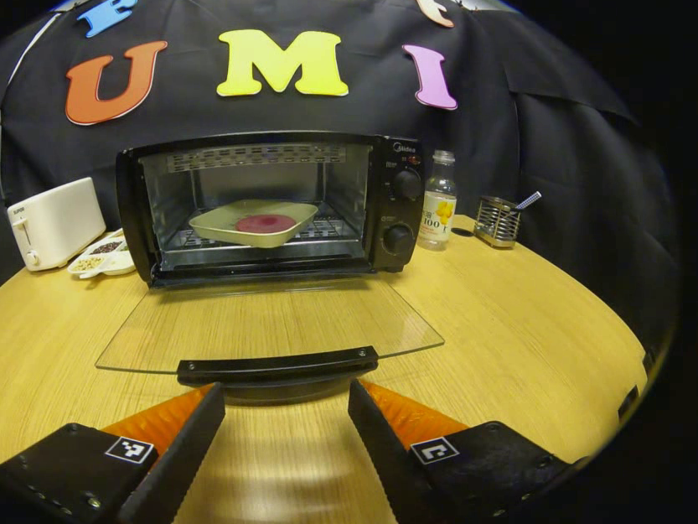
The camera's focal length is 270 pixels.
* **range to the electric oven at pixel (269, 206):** 38.4 centimetres
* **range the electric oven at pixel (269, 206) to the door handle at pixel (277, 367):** 30.3 centimetres
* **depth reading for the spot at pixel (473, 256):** 43.8 centimetres
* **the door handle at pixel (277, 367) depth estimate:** 14.3 centimetres
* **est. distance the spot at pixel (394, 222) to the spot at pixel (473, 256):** 22.3 centimetres
